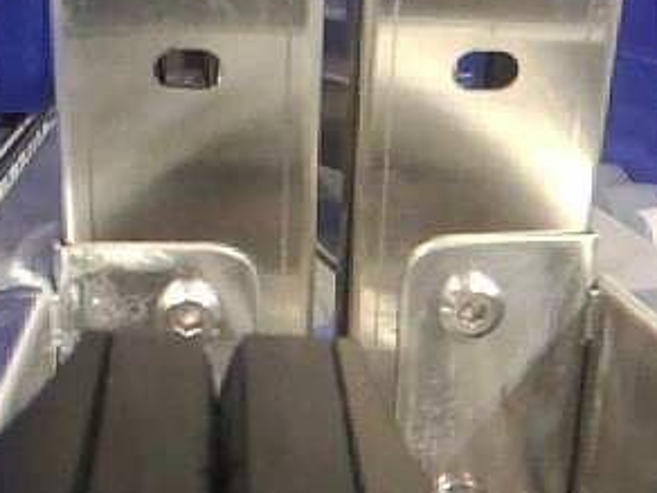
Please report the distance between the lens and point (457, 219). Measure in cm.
22.5cm
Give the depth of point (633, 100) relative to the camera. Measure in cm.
40.2cm
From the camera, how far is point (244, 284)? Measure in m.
0.216m
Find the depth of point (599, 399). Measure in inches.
9.4in
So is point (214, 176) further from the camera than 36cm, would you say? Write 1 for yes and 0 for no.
0
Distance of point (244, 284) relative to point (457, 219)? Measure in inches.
1.7in
